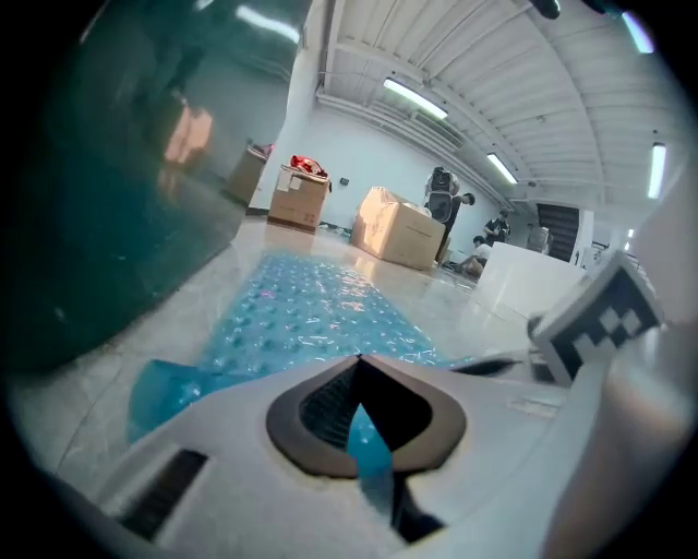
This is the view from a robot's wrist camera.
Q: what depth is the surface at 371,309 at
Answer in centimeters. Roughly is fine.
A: 41 cm.
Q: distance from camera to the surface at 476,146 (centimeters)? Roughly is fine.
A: 241 cm.
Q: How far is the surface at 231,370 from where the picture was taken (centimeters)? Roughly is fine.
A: 15 cm.
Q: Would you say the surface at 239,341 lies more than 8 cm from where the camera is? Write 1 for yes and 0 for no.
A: 1
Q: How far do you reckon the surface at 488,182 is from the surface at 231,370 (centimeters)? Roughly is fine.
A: 559 cm.
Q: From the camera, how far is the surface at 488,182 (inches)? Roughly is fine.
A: 132 in.
